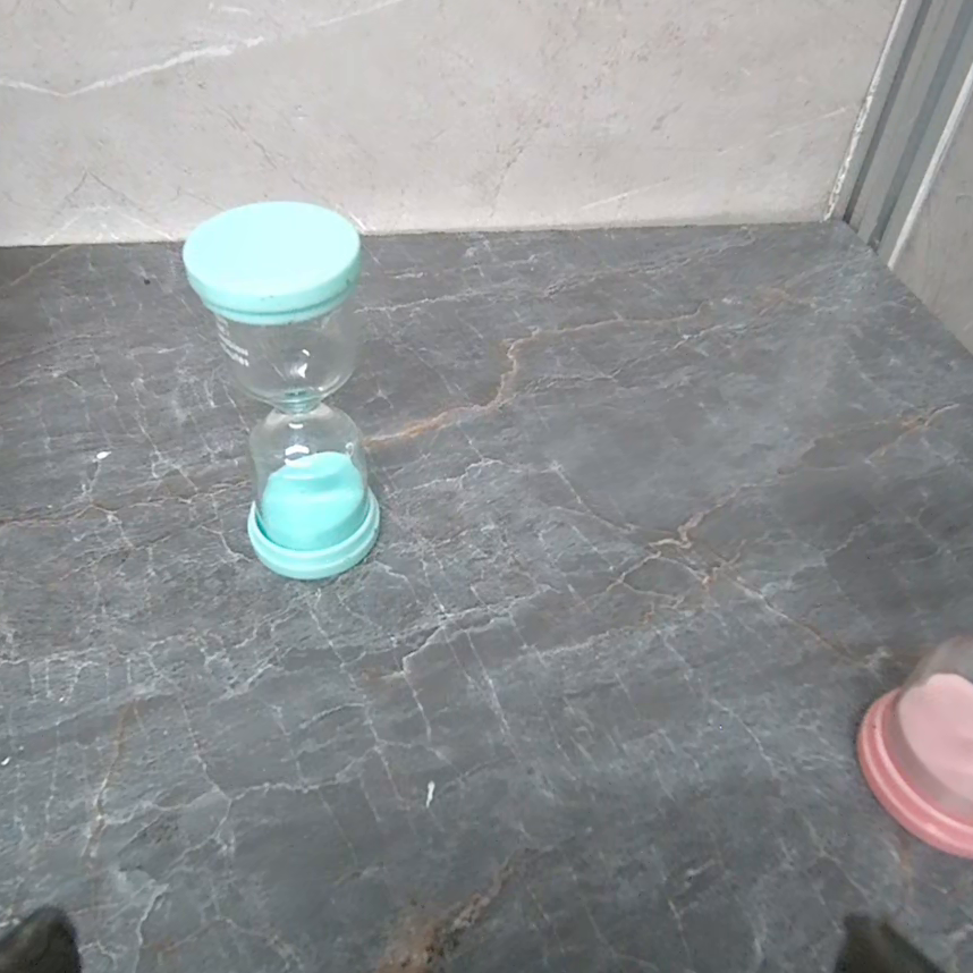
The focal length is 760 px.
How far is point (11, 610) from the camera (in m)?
0.237
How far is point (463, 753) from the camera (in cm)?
20.7
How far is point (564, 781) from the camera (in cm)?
20.3
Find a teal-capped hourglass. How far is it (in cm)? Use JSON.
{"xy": [276, 254], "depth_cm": 18.9}
